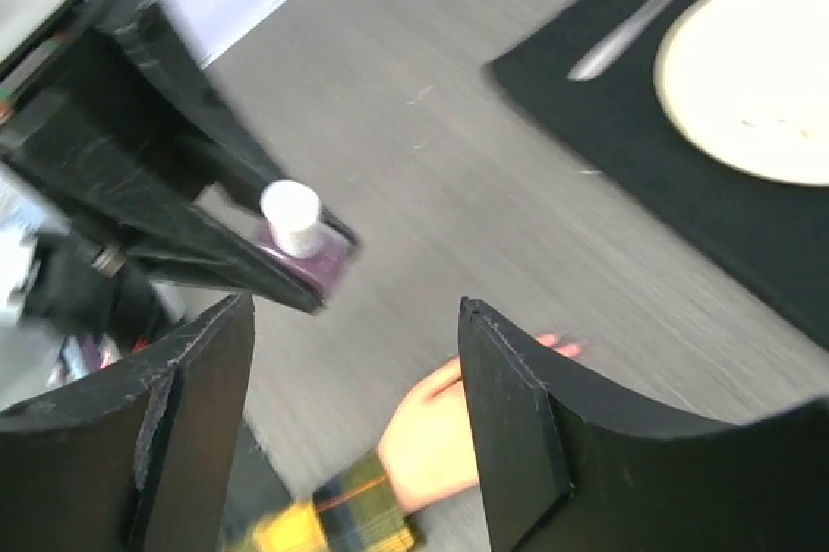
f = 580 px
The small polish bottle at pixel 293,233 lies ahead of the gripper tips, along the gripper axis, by 0.039 meters.
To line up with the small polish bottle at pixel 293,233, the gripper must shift left.
